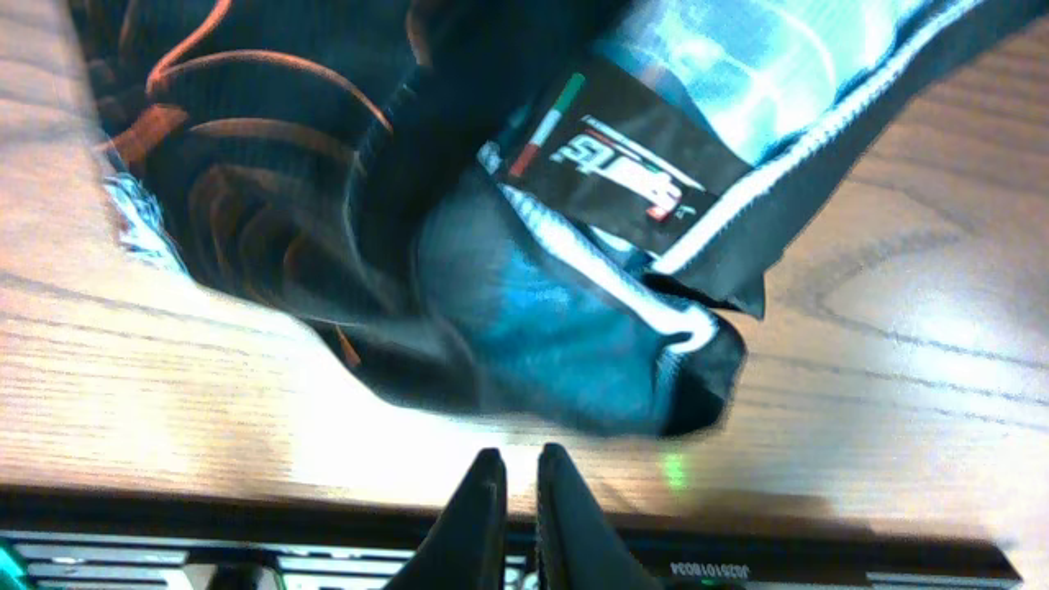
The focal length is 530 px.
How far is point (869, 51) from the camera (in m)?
0.101
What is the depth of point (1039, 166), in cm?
17.3
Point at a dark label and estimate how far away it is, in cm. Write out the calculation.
Location: (620, 163)
Edge pixels: (585, 223), (665, 103)
Size in the image = sqrt((665 - 585)^2 + (223 - 103)^2) = 144 px
Real size ≈ 3.1 cm
Distance = focal length * real size / size in the image = 530 * 3.1 / 144 = 11.4 cm
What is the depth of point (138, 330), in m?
0.204
